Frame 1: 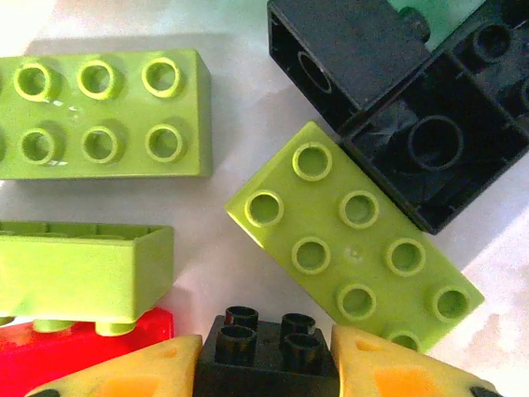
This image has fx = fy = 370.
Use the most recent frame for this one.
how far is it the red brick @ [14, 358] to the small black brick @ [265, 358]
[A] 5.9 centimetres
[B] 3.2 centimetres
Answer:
A
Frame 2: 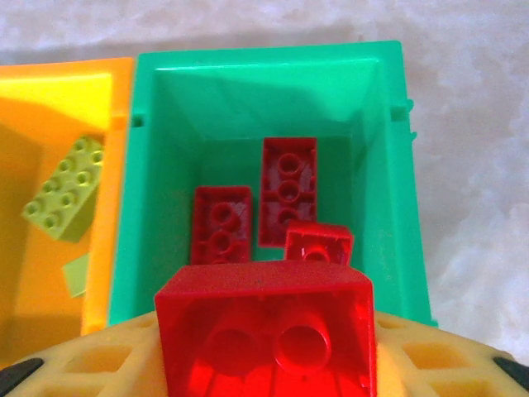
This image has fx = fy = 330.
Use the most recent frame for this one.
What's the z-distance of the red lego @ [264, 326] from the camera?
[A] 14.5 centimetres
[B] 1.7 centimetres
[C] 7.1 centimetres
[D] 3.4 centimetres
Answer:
C
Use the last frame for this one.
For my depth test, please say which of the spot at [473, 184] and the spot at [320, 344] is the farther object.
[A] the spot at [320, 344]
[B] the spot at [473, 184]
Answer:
B
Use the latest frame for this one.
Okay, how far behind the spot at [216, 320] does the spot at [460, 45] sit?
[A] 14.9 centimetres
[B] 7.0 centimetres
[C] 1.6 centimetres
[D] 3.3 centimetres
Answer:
A
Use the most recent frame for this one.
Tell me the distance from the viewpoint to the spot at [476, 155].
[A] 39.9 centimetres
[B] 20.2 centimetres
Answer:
B
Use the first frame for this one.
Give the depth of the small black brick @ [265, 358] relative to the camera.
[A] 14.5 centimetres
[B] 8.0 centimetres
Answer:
B
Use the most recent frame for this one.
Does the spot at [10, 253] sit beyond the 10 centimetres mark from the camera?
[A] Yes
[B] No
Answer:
A
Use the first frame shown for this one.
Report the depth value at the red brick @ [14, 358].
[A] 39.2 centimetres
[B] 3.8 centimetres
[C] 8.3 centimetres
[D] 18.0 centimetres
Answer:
C
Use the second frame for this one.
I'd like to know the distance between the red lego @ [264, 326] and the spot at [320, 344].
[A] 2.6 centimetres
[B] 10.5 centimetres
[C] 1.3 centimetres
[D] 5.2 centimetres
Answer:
C
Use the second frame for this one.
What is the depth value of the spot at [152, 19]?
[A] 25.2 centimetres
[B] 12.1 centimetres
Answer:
A
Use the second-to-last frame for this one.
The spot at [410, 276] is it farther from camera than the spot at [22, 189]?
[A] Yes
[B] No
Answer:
B
